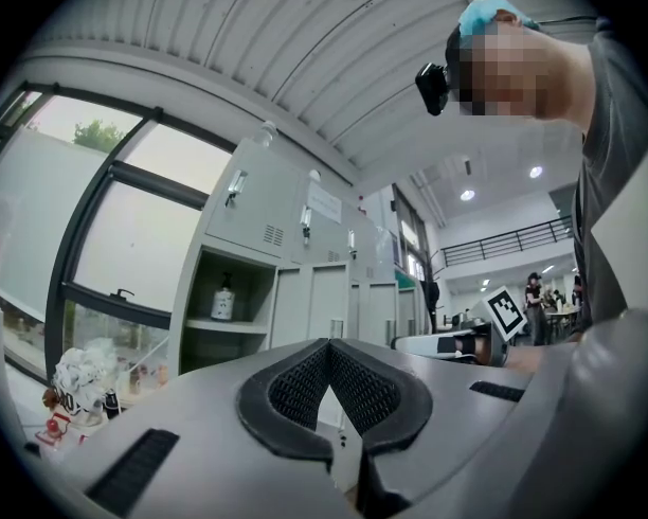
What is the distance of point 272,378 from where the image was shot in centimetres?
6.0

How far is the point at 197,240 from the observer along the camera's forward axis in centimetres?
37.8

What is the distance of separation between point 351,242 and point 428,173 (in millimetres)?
4637

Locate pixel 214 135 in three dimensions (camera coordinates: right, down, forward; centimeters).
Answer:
(-102.1, -116.9, 112.6)

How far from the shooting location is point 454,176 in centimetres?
353.0

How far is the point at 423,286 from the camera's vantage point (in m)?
1.659

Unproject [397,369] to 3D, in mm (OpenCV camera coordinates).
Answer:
(35, 53, 64)

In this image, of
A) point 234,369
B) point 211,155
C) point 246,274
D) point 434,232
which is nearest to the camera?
point 234,369

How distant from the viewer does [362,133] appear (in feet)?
4.632

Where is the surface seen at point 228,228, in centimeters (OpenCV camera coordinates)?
(-28.8, -9.6, 44.3)

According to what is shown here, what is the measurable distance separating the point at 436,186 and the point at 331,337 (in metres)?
5.550

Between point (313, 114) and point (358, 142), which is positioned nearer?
point (313, 114)

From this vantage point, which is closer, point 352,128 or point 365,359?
point 365,359

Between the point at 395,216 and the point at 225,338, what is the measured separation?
289.0 cm

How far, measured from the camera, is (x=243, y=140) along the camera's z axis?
1.727 ft

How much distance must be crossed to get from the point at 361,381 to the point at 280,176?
711 mm

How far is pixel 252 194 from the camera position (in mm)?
520

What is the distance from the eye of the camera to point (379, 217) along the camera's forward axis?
2214 mm

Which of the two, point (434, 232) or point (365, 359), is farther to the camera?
point (434, 232)

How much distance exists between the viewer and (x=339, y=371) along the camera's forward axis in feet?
0.294

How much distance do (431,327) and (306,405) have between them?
177.4 cm

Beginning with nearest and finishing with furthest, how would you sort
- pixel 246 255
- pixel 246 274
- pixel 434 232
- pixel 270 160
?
pixel 246 255, pixel 270 160, pixel 246 274, pixel 434 232

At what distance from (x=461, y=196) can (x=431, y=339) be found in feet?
20.165
